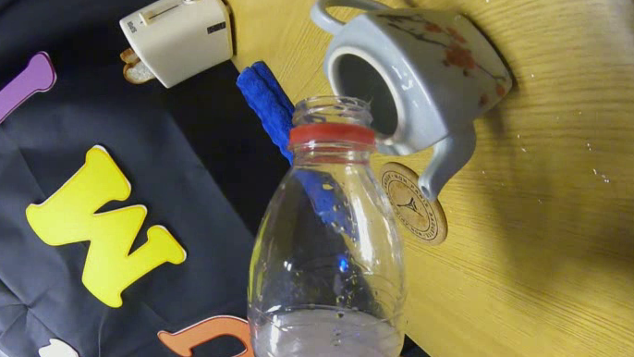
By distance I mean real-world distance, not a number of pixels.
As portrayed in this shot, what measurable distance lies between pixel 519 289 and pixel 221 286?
58.9 centimetres

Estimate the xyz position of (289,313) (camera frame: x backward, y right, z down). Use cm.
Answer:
(-8.1, -0.9, 4.6)

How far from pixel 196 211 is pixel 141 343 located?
1.472ft

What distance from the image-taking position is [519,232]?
0.178 meters

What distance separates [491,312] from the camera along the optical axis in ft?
0.871

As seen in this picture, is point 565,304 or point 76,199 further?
point 76,199

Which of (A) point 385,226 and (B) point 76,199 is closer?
(A) point 385,226

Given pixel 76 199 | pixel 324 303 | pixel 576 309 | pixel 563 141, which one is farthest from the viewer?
pixel 76 199

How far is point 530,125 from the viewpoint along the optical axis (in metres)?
0.129

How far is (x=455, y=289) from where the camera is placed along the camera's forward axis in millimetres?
321

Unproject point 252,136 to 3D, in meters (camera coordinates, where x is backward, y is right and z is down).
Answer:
(-0.601, -0.132, -0.103)

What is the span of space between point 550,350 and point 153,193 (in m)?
0.709

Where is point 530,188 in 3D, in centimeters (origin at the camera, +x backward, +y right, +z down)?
(-15.2, 13.4, -0.1)

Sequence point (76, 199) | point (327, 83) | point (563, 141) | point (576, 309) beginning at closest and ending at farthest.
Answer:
point (563, 141) → point (576, 309) → point (327, 83) → point (76, 199)

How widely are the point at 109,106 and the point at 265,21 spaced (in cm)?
40.1

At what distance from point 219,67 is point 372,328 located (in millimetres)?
643

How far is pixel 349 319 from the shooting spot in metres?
0.079

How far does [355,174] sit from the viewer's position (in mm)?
97

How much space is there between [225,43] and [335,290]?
465 millimetres

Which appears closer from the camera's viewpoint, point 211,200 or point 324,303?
point 324,303

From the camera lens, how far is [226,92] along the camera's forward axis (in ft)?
1.920

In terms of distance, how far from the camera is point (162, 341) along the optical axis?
57.2 centimetres

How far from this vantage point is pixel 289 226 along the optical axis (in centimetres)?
9.0
